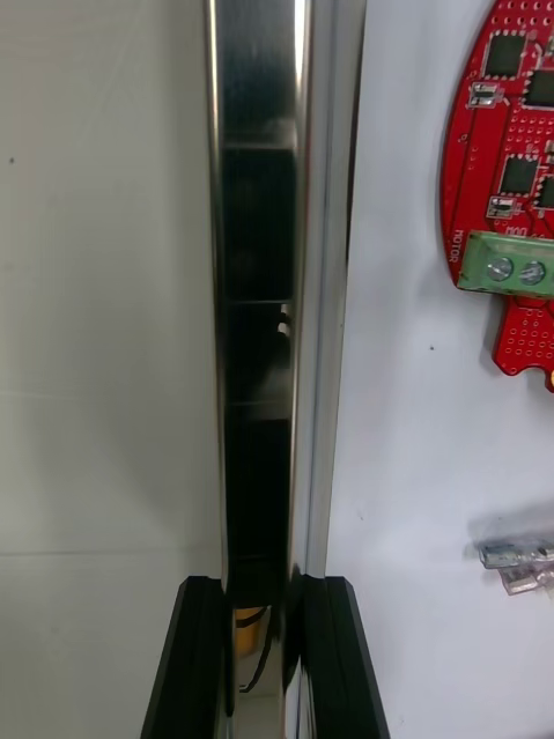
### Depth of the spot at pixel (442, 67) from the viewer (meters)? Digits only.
0.077

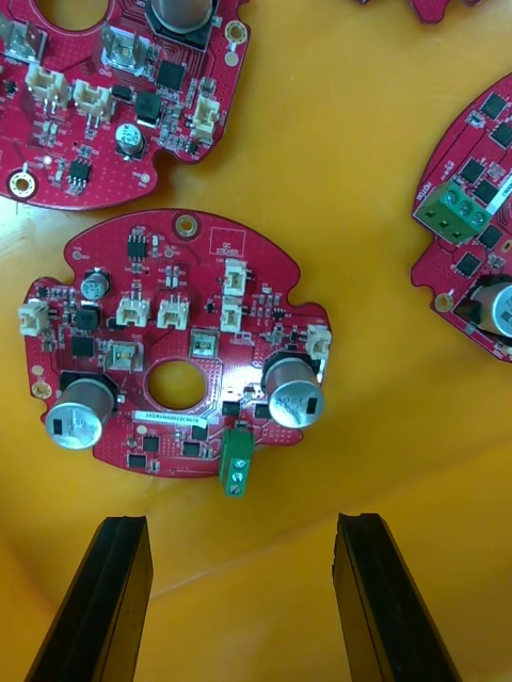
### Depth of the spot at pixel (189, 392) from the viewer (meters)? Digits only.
0.138

